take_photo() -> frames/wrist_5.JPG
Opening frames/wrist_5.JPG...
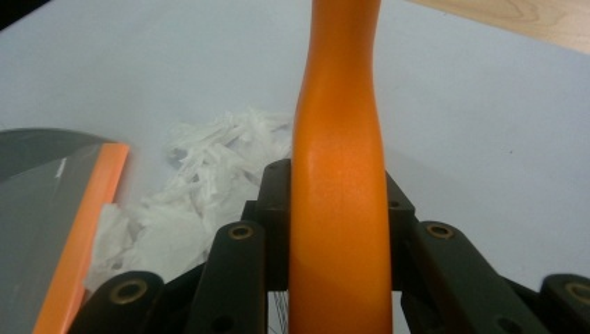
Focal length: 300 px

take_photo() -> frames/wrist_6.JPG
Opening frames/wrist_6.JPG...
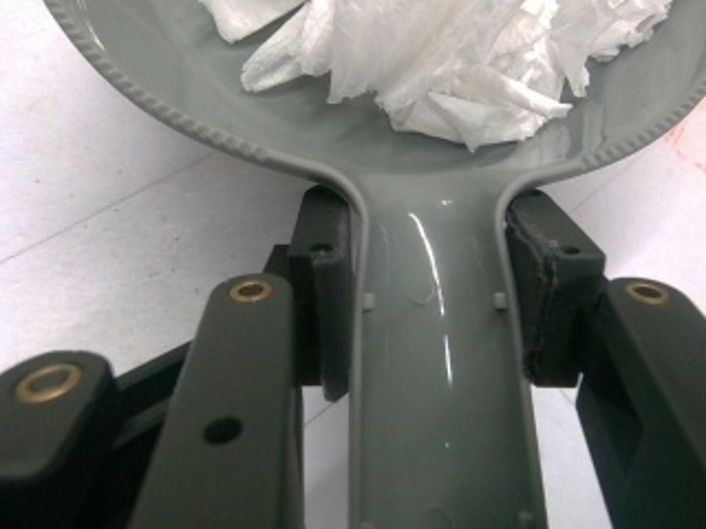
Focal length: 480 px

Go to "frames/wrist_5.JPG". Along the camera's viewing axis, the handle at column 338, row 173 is 8 cm out.
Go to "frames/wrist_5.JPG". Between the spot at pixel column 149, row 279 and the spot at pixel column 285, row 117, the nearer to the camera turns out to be the spot at pixel column 149, row 279.
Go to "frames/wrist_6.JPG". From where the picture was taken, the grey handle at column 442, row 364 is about 8 cm away.
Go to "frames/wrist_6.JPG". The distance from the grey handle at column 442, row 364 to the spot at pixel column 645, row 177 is 15 cm.
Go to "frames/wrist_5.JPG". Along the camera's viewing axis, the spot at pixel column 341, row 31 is 8 cm out.
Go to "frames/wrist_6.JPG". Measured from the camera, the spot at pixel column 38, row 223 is 16 cm away.
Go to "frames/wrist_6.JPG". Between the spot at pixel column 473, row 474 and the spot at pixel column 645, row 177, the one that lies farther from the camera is the spot at pixel column 645, row 177.
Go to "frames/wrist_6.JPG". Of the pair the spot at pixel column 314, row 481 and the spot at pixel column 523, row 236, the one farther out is the spot at pixel column 314, row 481.
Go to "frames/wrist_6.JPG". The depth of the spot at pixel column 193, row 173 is 17 cm.
